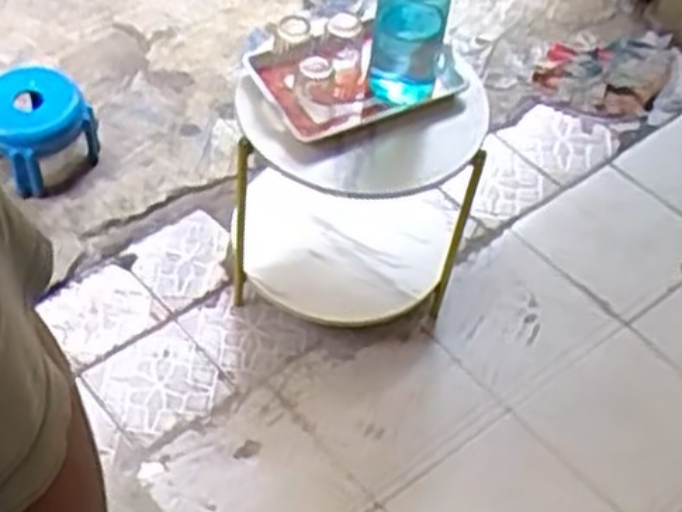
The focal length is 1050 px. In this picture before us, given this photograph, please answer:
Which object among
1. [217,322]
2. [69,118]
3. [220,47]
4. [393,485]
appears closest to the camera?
[393,485]

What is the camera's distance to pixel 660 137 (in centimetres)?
224.4

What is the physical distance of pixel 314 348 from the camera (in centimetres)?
192.3

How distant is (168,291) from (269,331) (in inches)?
8.57

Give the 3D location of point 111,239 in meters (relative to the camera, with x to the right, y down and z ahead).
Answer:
(-0.464, -0.033, 2.091)

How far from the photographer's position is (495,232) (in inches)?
83.75

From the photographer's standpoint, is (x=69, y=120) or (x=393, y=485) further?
(x=69, y=120)

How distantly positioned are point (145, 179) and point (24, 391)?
6.012ft

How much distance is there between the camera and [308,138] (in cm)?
165.4

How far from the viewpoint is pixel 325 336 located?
191.3cm

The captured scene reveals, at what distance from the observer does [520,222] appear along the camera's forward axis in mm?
2148

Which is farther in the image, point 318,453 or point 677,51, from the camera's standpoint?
point 677,51

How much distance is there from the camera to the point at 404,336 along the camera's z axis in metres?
1.92

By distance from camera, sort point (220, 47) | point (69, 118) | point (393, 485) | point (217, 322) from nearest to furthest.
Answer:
point (393, 485) < point (217, 322) < point (69, 118) < point (220, 47)

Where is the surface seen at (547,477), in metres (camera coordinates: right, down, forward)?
(0.343, 0.371, 1.795)

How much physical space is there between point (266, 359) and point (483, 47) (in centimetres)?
100.2

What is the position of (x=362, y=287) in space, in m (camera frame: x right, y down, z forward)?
(0.037, 0.058, 1.936)

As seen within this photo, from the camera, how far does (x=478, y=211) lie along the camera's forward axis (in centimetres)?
221.7

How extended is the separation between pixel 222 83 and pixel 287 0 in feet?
1.14

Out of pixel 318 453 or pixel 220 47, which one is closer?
pixel 318 453

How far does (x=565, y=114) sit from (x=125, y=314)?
1.04m

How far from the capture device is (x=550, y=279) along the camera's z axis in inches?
81.78

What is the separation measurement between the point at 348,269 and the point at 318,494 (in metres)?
0.43
